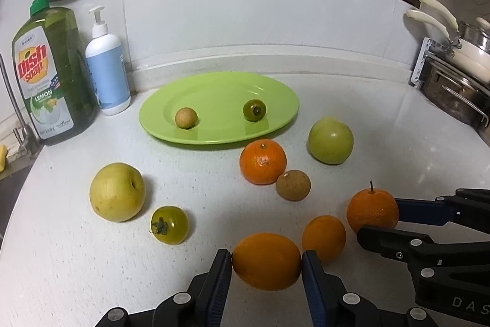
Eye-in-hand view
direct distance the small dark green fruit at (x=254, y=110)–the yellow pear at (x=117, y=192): 17.8 centimetres
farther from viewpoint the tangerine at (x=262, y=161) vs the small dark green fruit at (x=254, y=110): the small dark green fruit
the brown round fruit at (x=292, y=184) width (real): 2.9 centimetres
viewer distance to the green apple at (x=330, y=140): 21.4 centimetres
